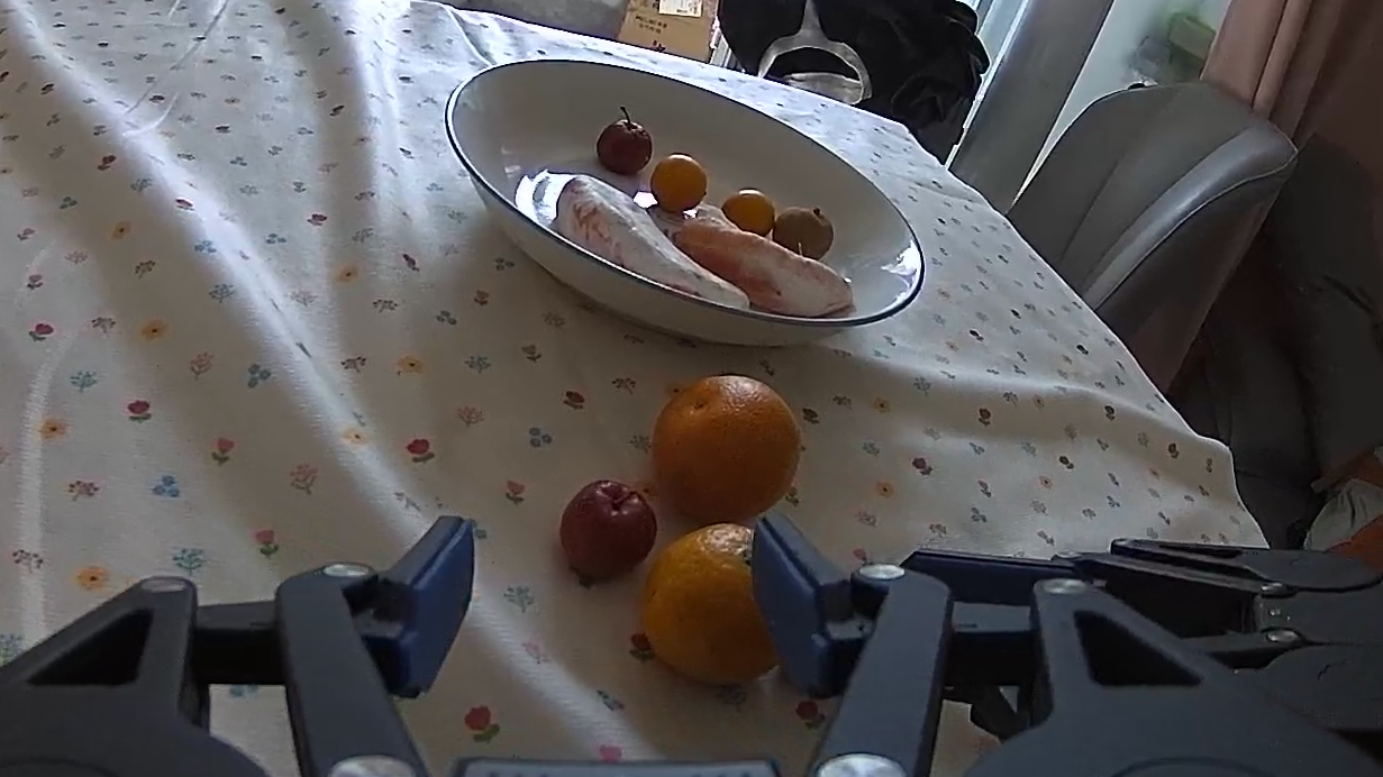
With two side-by-side cameras at this spot, which would have the bigger pixel offset between views: the brown fruit at (803, 228) or the red fruit at (610, 527)?
[1] the red fruit [2] the brown fruit
Answer: [1] the red fruit
Cropping away the lower part of the picture bit by bit, which of the red fruit at (610, 527) or the brown fruit at (803, 228) is the last to remain?
[1] the red fruit [2] the brown fruit
Answer: [2] the brown fruit
